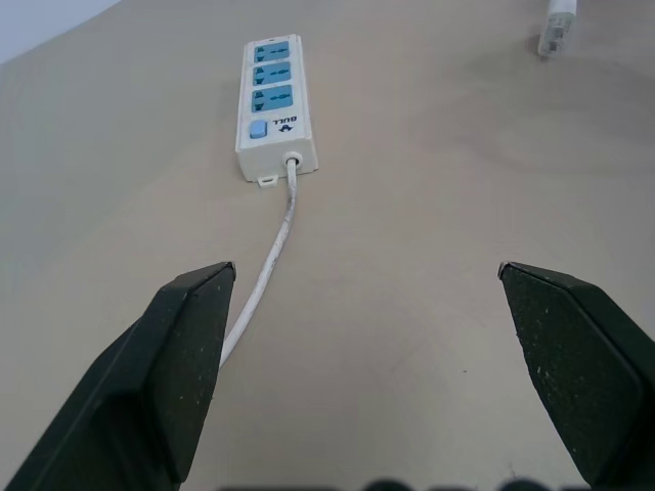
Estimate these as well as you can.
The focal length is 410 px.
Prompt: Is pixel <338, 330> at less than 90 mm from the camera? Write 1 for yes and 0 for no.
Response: 0

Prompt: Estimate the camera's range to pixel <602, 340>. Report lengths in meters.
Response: Around 0.065 m.

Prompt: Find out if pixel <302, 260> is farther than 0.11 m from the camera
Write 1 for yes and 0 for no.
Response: 1

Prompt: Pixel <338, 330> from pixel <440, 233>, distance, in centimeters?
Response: Around 8.8 cm.

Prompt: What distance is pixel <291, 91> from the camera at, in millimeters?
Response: Around 310 mm.

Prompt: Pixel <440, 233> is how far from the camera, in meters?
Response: Around 0.247 m.

